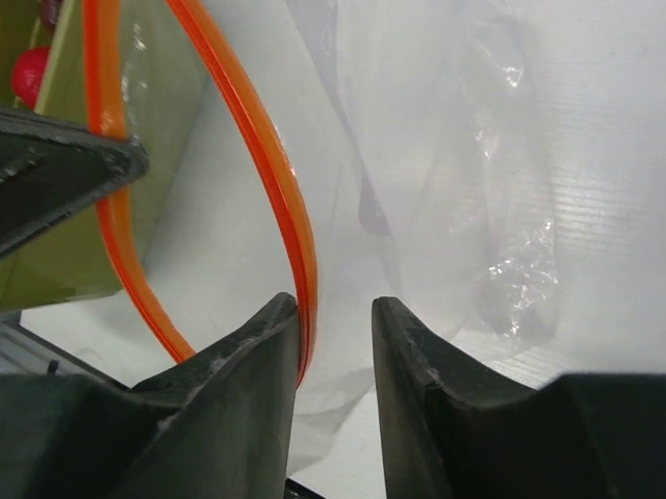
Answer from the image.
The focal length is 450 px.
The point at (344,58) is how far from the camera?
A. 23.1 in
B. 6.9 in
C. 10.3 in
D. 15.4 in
D.
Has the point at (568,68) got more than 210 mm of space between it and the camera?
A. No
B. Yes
B.
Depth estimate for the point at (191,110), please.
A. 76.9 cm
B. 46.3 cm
B.
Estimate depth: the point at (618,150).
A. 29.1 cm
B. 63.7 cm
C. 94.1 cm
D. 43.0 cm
A.
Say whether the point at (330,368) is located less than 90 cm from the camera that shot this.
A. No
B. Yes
B.
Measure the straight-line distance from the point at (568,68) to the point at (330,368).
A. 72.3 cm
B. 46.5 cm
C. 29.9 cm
C.
